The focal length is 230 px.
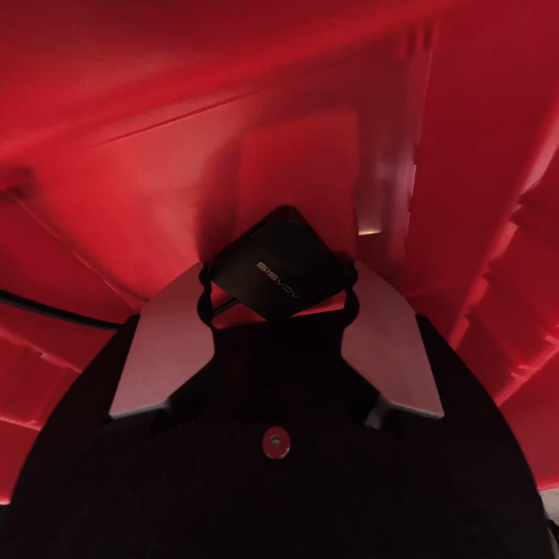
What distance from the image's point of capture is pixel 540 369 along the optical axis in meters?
0.07

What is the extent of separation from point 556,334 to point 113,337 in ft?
0.44

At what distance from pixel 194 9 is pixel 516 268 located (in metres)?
0.13

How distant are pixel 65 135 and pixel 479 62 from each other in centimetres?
14.6

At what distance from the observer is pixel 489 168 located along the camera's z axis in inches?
2.85

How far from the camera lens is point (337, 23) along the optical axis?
0.07 meters

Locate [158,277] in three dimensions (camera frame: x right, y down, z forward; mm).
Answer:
(-75, -2, 147)

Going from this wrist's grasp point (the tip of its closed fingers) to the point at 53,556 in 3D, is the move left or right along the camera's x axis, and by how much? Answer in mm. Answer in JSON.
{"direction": "left", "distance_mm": 34}

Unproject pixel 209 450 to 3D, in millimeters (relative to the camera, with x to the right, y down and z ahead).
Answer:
(-14, 35, 48)

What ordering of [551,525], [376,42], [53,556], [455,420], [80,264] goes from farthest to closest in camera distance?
1. [551,525]
2. [80,264]
3. [376,42]
4. [455,420]
5. [53,556]

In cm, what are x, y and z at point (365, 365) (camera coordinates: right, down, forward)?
(2.5, 2.5, 6.9)

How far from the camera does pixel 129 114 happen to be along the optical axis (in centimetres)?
9.0

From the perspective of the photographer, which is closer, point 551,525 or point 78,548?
point 78,548

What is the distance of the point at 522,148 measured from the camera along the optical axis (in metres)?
0.06

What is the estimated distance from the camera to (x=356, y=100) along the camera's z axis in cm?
8.8

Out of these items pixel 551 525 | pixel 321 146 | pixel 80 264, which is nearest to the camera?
pixel 321 146

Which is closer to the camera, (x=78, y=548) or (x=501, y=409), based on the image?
(x=78, y=548)

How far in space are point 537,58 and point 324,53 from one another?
2.24 inches

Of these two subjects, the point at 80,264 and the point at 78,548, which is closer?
the point at 78,548

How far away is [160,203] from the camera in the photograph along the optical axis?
11.5 cm

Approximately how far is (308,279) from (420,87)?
0.09 m

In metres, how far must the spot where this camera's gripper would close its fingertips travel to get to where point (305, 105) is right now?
0.08

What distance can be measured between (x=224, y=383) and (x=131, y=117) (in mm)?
142

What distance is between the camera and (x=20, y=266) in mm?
106

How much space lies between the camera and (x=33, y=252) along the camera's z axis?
4.41 inches

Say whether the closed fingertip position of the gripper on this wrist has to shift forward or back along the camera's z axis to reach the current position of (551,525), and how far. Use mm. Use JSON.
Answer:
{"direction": "forward", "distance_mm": 754}

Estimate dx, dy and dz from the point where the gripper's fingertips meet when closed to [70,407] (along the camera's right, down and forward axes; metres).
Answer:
(-0.051, 0.042, -0.084)
